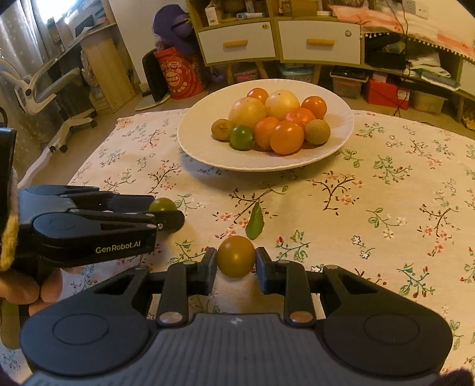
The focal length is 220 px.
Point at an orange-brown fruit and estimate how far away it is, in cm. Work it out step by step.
Pixel: (235, 268)
Endpoints: (236, 235), (236, 278)
Apparent span = 278 - 235 = 43 px
Real span: about 2.8 cm
Distance = focal length * real span / apparent span = 220 * 2.8 / 43 = 14.3 cm
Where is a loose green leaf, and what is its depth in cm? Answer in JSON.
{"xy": [255, 223], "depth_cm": 19.8}
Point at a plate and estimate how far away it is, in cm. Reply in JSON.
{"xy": [202, 142], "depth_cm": 24.5}
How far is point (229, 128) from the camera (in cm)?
24.5
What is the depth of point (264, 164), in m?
0.19
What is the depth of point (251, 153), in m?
0.24
